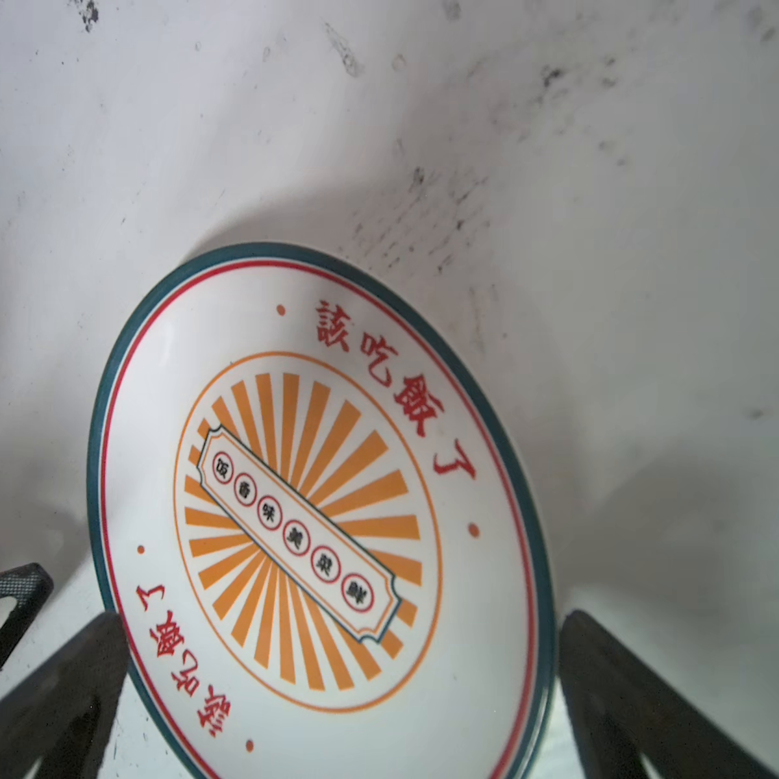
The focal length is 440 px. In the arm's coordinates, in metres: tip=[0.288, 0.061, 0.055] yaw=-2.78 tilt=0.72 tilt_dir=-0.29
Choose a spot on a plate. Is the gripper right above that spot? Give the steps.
Plate: pixel (321, 561)
Going straight down, the gripper lands at: (404, 572)
Gap right in the picture ≈ -0.028 m
Gap up in the picture ≈ -0.004 m
Picture right, in the arm's axes = (cos(yaw), sin(yaw)) = (cos(-2.78), sin(-2.78)) = (-0.935, -0.354)
Picture up, in the arm's axes = (-sin(yaw), cos(yaw)) = (0.354, -0.935)
Move = gap right * picture right + gap up * picture up = -0.028 * (-0.935, -0.354) + (-0.004) * (0.354, -0.935) = (0.025, 0.014) m
New position = tip + move = (0.288, 0.061) + (0.025, 0.014) = (0.313, 0.075) m
Distance to move = sqrt(0.025^2 + 0.014^2) = 0.029 m
Lined up (within 0.02 m)? 0.029 >= 0.02, so no
